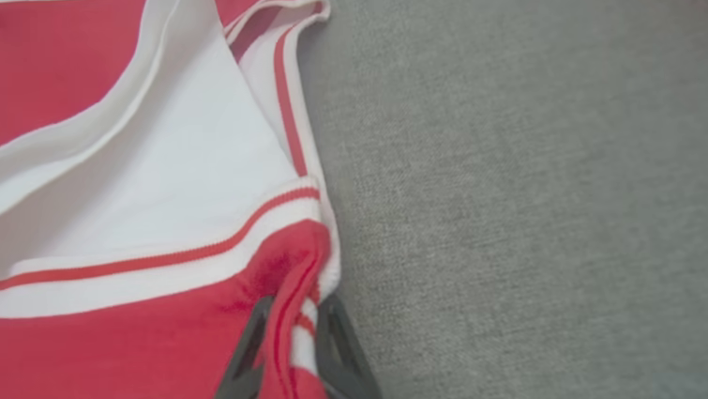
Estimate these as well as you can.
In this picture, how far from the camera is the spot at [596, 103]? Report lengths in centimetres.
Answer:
About 12.5 cm from the camera.
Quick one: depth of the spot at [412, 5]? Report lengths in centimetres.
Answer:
Its depth is about 16.1 cm.
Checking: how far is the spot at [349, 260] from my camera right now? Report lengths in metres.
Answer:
Its depth is about 0.115 m.
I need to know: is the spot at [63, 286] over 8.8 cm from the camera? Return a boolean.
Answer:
True
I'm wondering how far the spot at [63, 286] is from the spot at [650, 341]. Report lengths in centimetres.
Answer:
About 13.8 cm, straight-line.
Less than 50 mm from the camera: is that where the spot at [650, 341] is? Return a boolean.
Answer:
False
